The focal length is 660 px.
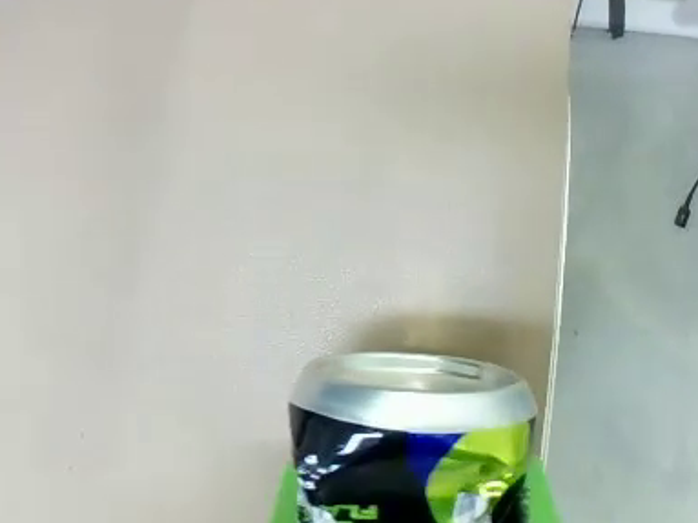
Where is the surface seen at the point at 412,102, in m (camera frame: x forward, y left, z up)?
(0.158, -0.015, 0.039)

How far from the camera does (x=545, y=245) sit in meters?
0.154

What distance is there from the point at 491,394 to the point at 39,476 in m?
0.157

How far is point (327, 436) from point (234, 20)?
113 mm

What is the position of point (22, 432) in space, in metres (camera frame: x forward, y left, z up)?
(0.191, 0.107, -0.053)

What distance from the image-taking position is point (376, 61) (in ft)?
0.521

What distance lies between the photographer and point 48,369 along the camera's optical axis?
0.610ft

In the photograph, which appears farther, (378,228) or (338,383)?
(378,228)

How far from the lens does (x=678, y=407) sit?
0.946 meters

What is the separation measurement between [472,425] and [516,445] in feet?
0.039

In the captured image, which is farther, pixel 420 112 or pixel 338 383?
pixel 420 112

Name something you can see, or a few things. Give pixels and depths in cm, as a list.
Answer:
- black can [409,409]: 10.7 cm

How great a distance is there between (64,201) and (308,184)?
75mm

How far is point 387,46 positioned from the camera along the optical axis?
0.158 m

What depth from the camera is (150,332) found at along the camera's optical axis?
0.580ft

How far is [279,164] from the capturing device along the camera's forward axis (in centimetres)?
16.6

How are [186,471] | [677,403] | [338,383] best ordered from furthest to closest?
1. [677,403]
2. [186,471]
3. [338,383]

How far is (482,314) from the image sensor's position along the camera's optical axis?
15.8 cm
